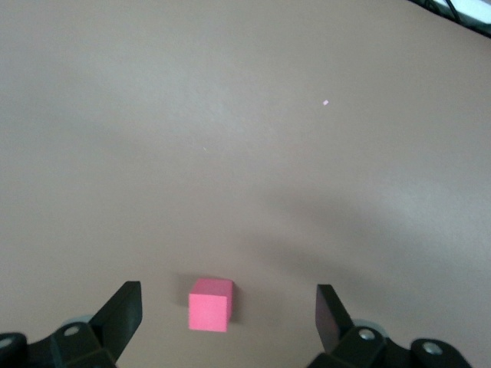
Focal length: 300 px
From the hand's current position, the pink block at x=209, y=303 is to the left.
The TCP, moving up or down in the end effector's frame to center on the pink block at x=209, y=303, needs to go 14.3 centimeters down.
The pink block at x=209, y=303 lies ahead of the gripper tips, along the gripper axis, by 28.3 centimeters.
